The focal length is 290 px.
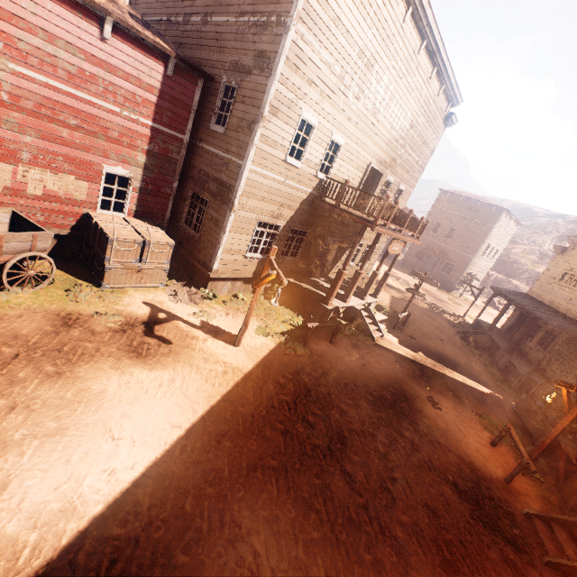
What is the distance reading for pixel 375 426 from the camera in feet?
26.8

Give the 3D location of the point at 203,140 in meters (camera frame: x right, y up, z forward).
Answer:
(-3.19, 5.55, 10.80)

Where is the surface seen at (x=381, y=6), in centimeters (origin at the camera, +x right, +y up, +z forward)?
(321, 968, 991)

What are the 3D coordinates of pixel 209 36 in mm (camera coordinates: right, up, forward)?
(-2833, 9048, 10359)

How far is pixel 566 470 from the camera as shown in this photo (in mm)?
8969

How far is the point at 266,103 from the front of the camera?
8734 millimetres

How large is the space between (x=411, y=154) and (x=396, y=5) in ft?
24.8

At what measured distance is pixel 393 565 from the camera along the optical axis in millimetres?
5051

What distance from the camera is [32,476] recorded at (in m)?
4.23

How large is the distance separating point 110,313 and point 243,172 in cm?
587

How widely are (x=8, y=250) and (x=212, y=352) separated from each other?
546 cm

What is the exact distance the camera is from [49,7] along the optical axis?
684 centimetres

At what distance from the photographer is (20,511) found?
3.85 meters

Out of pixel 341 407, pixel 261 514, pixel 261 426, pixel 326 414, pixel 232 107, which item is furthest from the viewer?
pixel 232 107

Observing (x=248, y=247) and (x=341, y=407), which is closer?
(x=341, y=407)

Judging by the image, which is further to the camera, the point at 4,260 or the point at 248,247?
the point at 248,247

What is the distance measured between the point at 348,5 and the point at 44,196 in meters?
11.0

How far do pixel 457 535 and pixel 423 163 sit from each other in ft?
61.4

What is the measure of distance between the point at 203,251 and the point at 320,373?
20.4 feet

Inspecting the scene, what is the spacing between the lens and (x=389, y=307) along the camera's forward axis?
64.7 ft

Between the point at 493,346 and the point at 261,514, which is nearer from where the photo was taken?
the point at 261,514

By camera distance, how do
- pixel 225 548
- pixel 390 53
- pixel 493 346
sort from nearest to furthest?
pixel 225 548 < pixel 390 53 < pixel 493 346

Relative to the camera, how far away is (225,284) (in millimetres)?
11688
